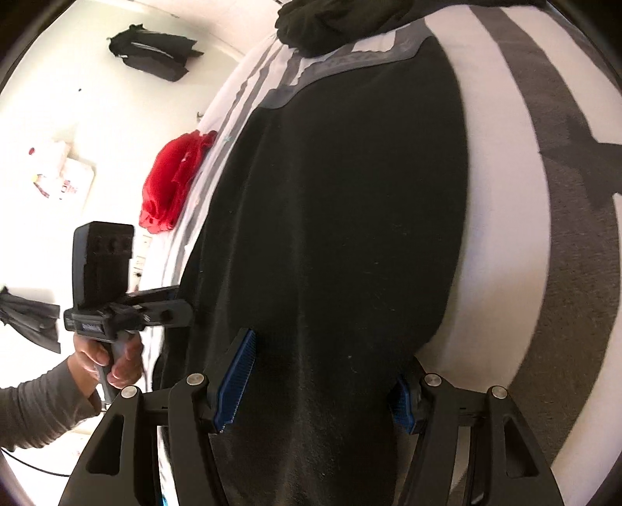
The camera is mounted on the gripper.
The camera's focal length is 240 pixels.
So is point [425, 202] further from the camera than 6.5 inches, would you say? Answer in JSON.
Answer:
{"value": false}
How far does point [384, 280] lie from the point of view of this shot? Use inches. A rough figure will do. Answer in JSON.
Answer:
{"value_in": 4}
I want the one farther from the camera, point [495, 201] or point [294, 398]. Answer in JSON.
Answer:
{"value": "point [294, 398]"}
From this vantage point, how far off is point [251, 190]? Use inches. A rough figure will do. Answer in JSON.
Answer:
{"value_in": 7}
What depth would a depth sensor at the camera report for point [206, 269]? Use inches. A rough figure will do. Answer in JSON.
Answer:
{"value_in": 8}
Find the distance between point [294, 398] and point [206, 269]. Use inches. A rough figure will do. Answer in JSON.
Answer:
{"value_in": 5}
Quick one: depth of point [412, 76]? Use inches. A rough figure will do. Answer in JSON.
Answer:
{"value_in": 5}
